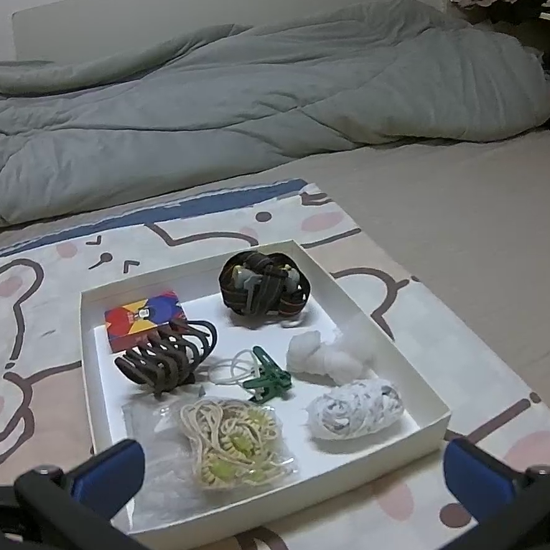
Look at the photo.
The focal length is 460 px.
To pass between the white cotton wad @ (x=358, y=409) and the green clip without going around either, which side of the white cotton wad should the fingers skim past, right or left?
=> Left
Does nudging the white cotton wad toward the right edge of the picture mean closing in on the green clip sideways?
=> No
